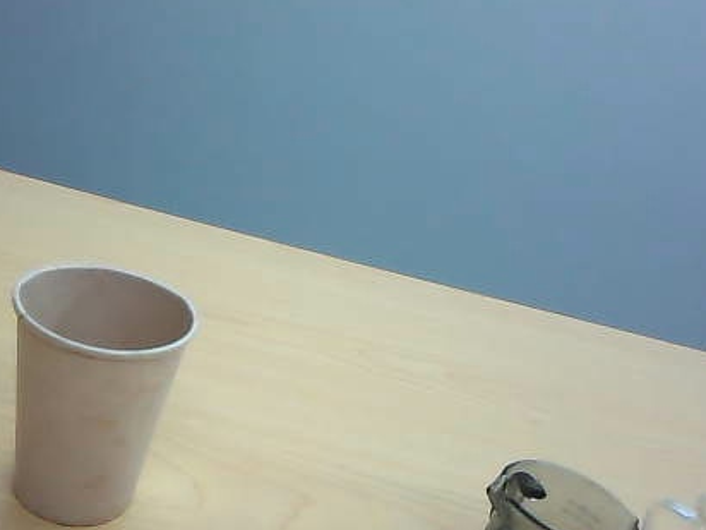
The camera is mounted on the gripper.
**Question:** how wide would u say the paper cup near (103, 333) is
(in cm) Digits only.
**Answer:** 6

